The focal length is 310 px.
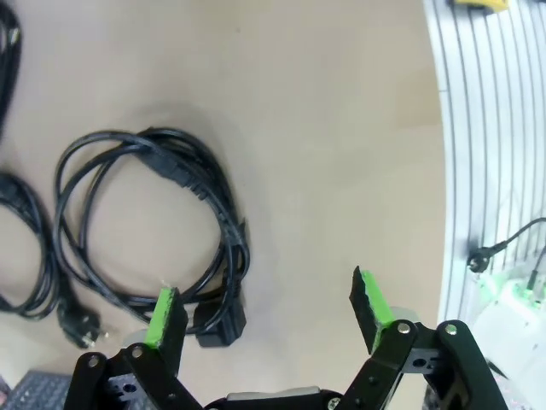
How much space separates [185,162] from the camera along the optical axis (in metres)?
0.189

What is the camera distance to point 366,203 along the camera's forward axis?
0.227m

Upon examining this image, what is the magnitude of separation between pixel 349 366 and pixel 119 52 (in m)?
0.343

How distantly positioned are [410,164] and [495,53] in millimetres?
302

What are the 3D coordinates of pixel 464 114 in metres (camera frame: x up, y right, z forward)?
(0.127, 0.254, 0.347)

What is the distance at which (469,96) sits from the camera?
0.340 metres

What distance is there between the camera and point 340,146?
0.699 feet

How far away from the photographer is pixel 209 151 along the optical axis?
0.197m

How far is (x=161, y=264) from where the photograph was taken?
0.234m

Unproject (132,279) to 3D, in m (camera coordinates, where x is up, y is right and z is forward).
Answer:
(-0.059, -0.119, 0.237)

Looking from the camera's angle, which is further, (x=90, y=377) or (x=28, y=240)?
(x=28, y=240)

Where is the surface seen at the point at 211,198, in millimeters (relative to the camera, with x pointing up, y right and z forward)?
(7, -43, 205)

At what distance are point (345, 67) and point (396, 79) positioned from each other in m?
0.040

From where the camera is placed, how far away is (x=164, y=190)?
216mm

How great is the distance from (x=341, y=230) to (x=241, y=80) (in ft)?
0.432

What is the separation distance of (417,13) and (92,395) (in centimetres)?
28.7

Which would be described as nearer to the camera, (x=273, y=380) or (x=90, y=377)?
(x=90, y=377)

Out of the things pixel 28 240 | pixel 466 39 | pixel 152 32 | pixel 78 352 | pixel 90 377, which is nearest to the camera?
pixel 90 377

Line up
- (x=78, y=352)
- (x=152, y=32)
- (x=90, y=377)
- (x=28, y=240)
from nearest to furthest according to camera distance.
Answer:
(x=90, y=377), (x=152, y=32), (x=28, y=240), (x=78, y=352)

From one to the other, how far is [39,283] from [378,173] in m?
0.301

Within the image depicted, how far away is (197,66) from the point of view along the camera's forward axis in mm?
191

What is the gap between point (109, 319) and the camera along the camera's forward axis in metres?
0.249

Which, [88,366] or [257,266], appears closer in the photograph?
[88,366]
